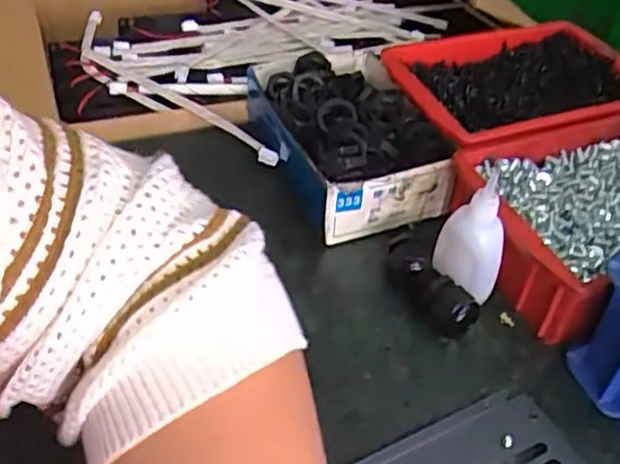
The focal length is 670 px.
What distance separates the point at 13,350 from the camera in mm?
206

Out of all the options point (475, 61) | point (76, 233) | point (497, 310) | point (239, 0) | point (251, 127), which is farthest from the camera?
point (239, 0)

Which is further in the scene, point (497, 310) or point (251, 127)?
point (251, 127)

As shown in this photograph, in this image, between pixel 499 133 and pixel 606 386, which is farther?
pixel 499 133

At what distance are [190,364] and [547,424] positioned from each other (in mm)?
224

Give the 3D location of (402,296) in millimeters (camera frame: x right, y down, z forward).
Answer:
(57, 40, 414)

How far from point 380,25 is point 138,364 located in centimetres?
54.5

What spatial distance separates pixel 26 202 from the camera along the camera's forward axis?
19.8 centimetres

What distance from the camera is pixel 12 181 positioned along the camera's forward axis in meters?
0.200

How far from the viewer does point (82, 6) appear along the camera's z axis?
65.7cm

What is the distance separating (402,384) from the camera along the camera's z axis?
374 mm

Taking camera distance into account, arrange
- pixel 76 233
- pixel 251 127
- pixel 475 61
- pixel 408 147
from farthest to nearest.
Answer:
pixel 475 61 > pixel 251 127 > pixel 408 147 > pixel 76 233

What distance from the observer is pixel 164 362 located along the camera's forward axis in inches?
8.10

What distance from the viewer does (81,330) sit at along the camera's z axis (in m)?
0.208

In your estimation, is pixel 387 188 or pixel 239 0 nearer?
pixel 387 188

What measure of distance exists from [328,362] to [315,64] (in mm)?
255

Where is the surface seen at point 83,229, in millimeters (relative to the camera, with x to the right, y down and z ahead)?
(-69, -1, 207)

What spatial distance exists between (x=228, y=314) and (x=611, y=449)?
25.1cm

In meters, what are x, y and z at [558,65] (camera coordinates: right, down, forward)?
(0.209, -0.140, 0.563)

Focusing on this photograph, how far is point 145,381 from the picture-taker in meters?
0.207

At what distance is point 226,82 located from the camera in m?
0.576

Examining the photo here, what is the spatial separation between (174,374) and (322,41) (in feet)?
1.601

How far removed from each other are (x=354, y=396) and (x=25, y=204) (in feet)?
0.726
